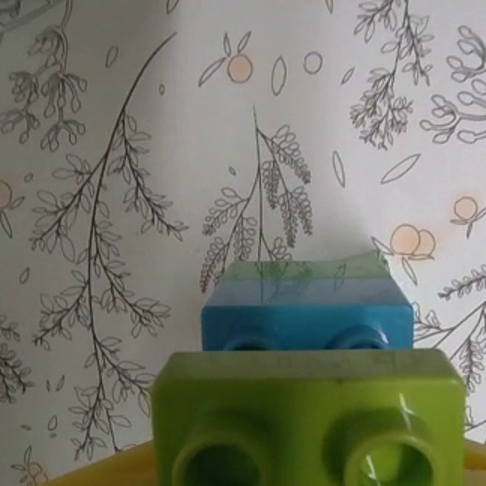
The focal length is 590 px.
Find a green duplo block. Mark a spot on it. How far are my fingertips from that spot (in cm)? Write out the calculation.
Where the fingertips would meet: at (308, 463), depth ≈ 9.4 cm
Green duplo block: at (311, 465), depth ≈ 6.4 cm
Ahead = object depth - fingertip depth = 6.4 - 9.4 = -3.0 cm
Right of the fingertips ≈ 0.0 cm
Down from the fingertips ≈ -1.1 cm
Straight-line distance = sqrt(ahead^2 + right^2 + down^2) = sqrt((-3.0)^2 + 0.0^2 + (-1.1)^2) = 3.2 cm
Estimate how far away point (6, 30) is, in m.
0.188
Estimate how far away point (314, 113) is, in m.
0.180
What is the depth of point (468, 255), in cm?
17.7
